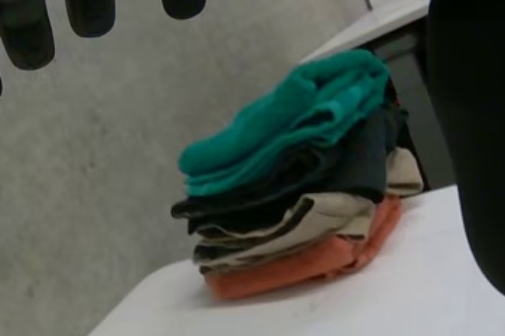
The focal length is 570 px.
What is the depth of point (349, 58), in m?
0.611
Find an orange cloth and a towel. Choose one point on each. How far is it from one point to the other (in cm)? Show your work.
Orange cloth: pixel (336, 255), depth: about 58.3 cm
Towel: pixel (328, 94), depth: about 56.8 cm
Difference in the image plane: about 16.3 cm
Depth difference = 58.3 - 56.8 = 1.5 cm
Straight-line distance = sqrt(difference in the image plane^2 + depth difference^2) = sqrt(16.3^2 + 1.5^2) = 16.4 cm
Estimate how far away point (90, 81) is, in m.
0.980
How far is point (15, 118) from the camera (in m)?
0.832
